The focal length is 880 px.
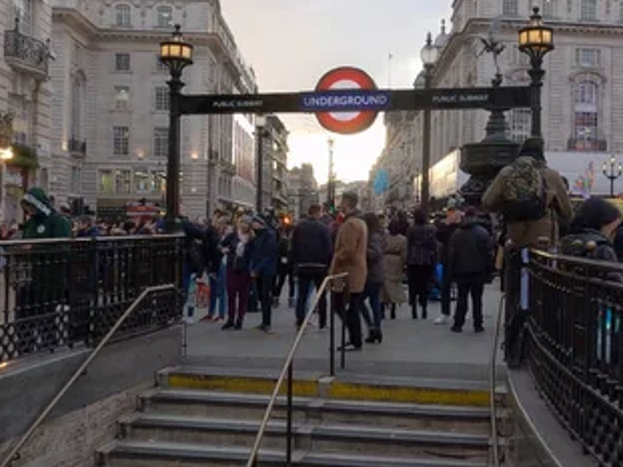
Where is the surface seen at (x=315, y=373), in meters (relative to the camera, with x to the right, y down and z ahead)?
(0.05, 1.51, 9.61)

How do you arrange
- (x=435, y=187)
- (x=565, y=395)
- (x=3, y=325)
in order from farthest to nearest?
(x=435, y=187) > (x=3, y=325) > (x=565, y=395)

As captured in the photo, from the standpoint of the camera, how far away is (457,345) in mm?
11225

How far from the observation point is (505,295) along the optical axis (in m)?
8.58

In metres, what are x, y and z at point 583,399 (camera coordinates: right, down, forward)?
(1.59, 0.97, 5.03)

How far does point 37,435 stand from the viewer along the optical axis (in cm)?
794

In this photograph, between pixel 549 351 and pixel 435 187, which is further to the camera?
pixel 435 187

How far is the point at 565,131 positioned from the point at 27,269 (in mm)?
72933

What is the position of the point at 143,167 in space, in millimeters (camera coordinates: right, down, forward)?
(-14393, -5748, 78478)

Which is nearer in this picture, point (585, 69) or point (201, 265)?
point (201, 265)

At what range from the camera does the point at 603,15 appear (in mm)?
76316

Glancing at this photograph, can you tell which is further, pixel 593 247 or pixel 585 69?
pixel 585 69

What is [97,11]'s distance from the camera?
258 feet

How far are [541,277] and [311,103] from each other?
7735mm

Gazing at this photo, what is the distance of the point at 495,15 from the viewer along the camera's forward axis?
245ft

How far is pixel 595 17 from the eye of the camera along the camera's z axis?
7622cm

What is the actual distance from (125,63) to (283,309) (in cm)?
6556

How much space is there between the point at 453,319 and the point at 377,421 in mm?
5322

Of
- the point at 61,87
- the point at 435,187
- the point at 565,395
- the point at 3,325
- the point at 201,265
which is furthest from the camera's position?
the point at 61,87

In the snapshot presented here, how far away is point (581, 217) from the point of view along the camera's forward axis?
7407 mm

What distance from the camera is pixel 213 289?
15.1 m

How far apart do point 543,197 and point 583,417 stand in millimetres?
3588

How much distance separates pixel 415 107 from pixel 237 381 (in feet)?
19.1
